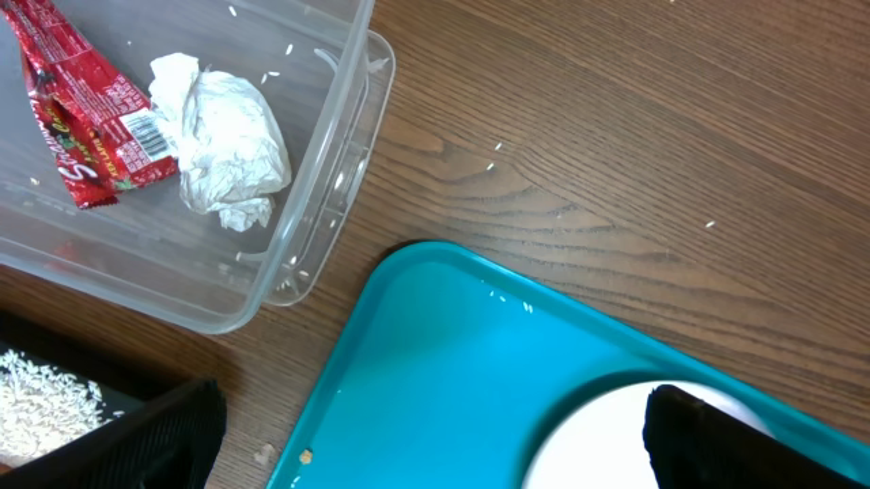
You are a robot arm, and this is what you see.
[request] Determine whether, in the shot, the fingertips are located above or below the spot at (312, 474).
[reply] In the shot, the fingertips are above the spot at (312, 474).
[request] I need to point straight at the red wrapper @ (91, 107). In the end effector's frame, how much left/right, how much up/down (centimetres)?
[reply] In the end effector's frame, pointing the fingers straight at the red wrapper @ (91, 107) calls for a shift of 18.9 centimetres to the left and 3.5 centimetres up.
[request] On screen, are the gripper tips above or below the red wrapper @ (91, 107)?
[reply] In the frame, the gripper tips are below the red wrapper @ (91, 107).
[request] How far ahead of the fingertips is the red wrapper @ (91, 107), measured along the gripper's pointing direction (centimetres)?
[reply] 17.7 centimetres ahead.
